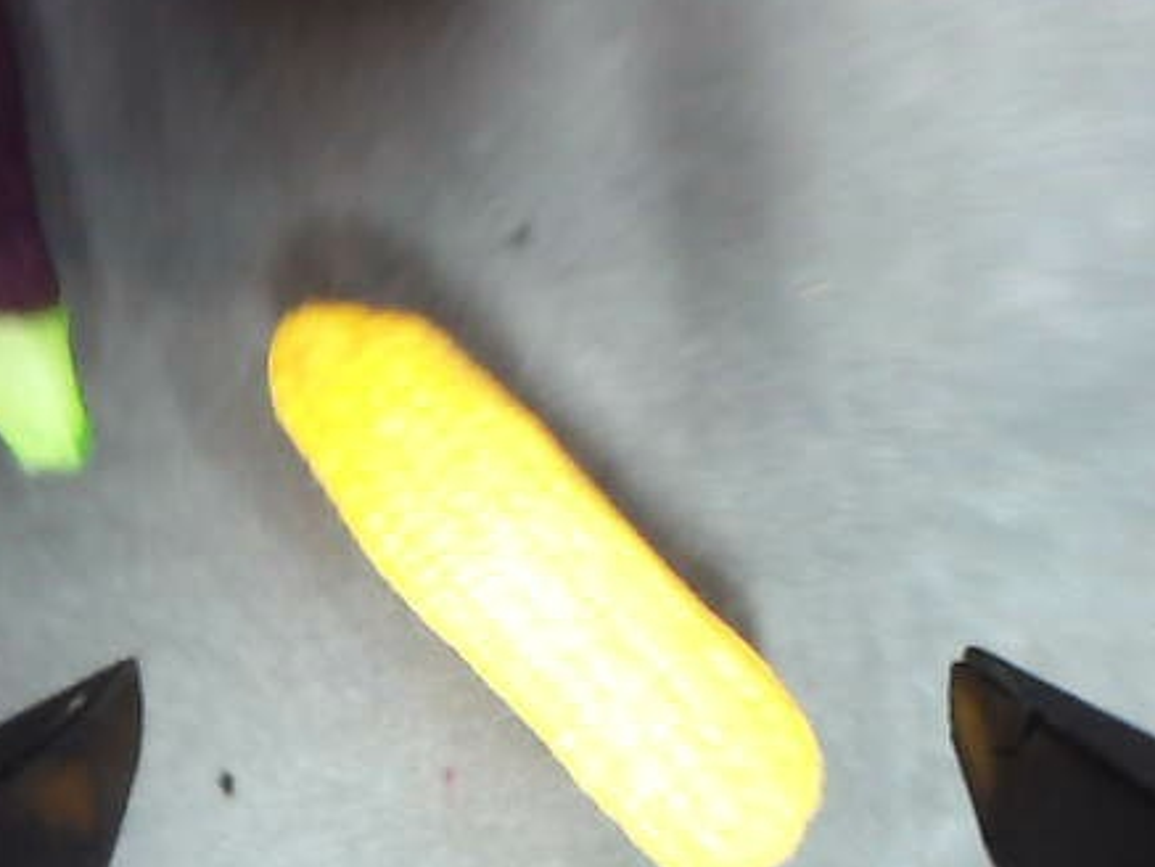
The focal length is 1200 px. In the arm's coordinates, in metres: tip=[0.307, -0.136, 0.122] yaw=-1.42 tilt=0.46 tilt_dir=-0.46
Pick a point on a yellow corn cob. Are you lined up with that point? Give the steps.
Yellow corn cob: pixel (670, 720)
Going straight down, the gripper lands at: (431, 612)
Offset right in the picture ≈ 0.040 m
Offset up in the picture ≈ -0.019 m
Picture right, in the arm's axes = (cos(yaw), sin(yaw)) = (cos(-1.42), sin(-1.42)) = (0.150, -0.989)
Picture up, in the arm's axes = (-sin(yaw), cos(yaw)) = (0.989, 0.150)
Move = offset right * picture right + offset up * picture up = 0.040 * (0.150, -0.989) + (-0.019) * (0.989, 0.150) = (-0.013, -0.042) m
New position = tip + move = (0.307, -0.136) + (-0.013, -0.042) = (0.294, -0.178) m
Distance to move = sqrt((-0.013)^2 + (-0.042)^2) = 0.044 m
Lined up (within 0.02 m)? 0.044 >= 0.02, so no
